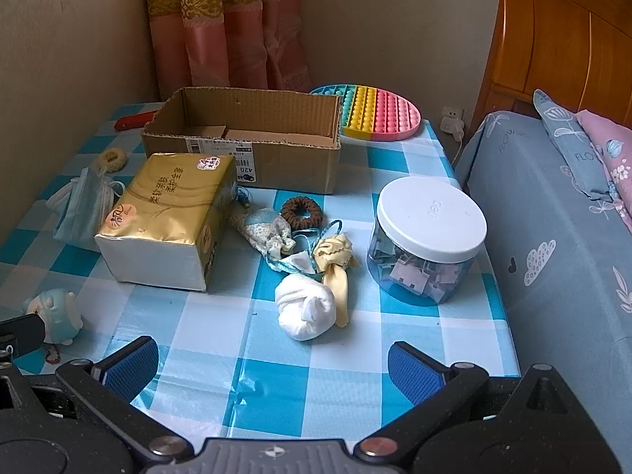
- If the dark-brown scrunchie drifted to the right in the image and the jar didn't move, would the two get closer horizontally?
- yes
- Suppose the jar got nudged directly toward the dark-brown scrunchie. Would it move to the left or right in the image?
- left
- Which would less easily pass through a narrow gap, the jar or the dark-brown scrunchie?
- the jar
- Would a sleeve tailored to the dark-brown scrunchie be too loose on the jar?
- no
